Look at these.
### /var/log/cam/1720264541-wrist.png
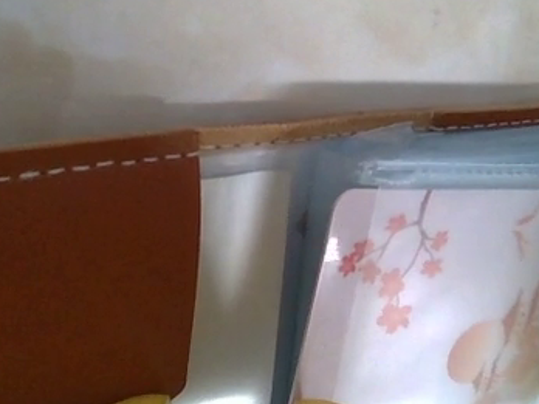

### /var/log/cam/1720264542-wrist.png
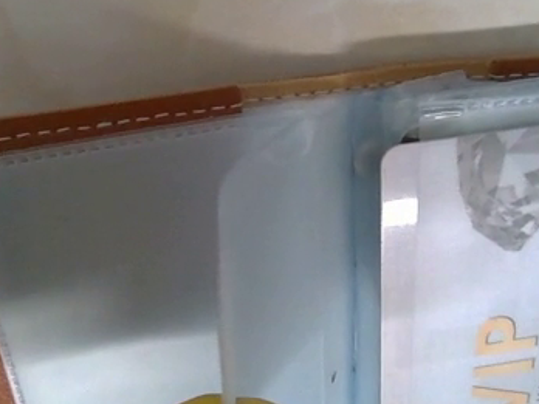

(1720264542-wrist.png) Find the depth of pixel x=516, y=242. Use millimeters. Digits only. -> 106
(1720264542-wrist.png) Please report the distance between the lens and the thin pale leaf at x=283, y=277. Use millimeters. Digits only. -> 111
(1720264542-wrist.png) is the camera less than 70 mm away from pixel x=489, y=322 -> no
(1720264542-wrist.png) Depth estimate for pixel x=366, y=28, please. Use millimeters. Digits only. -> 102
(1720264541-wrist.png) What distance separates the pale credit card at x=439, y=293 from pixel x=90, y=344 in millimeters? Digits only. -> 55
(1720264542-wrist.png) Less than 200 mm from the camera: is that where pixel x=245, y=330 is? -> yes
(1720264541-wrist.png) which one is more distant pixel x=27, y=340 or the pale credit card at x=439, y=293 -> pale credit card at x=439, y=293
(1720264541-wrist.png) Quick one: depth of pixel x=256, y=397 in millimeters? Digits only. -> 107
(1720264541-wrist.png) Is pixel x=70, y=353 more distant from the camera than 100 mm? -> no
